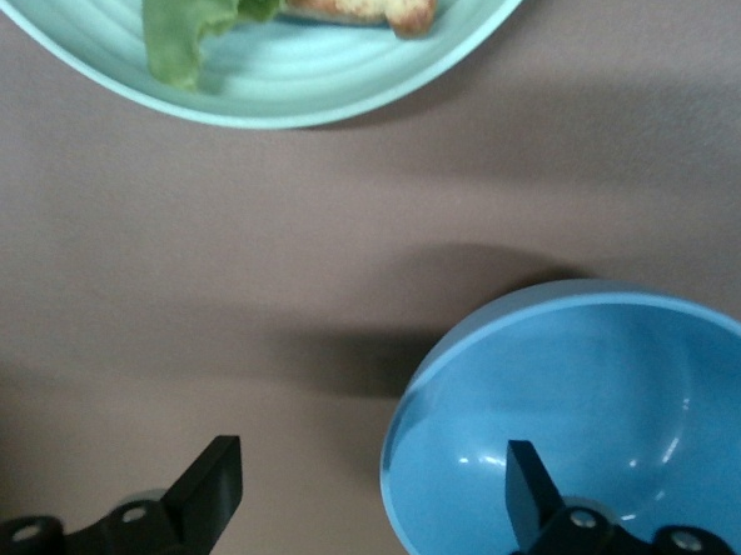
- How far sideways must you move the gripper to be aligned with the blue bowl seen at 657,410? A rough figure will do.
- The off-center distance of the blue bowl seen at 657,410 from the gripper centerline is 0.11 m right.
- What's the along-axis gap between the gripper tips and the blue bowl seen at 657,410? A rough figure will do.
- The gripper's remaining advance to be level with the blue bowl seen at 657,410 is 0.03 m.
